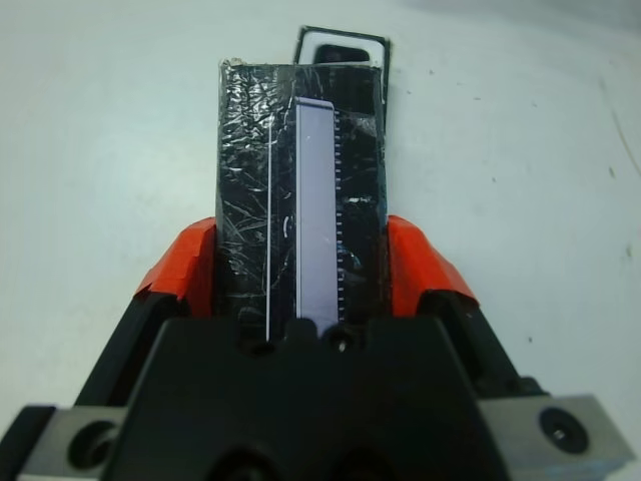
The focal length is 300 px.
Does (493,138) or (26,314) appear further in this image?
(493,138)

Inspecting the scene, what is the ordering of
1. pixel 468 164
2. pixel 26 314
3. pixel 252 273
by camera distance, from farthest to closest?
pixel 468 164 → pixel 26 314 → pixel 252 273

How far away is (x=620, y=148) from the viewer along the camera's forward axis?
0.179 m

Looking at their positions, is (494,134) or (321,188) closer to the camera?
(321,188)

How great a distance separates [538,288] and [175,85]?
22.4 cm

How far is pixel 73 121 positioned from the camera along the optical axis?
166 mm

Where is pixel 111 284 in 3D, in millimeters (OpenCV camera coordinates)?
(-86, 15, 136)

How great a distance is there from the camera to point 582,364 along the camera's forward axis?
0.456 feet

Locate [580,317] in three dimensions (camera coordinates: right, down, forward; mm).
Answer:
(137, 32, 145)

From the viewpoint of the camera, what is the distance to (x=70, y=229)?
0.144m

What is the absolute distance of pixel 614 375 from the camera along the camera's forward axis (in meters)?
0.138

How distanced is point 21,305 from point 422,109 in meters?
0.227

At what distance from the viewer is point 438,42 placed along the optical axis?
19.6 centimetres

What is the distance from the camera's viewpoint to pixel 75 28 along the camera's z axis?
0.191 metres

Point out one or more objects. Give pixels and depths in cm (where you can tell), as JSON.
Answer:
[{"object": "box", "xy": [341, 45]}, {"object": "lid", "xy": [299, 201], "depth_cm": 10.8}]

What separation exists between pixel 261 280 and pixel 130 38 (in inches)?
7.54

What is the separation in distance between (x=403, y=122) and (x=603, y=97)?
148mm

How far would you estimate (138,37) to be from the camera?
0.617 feet
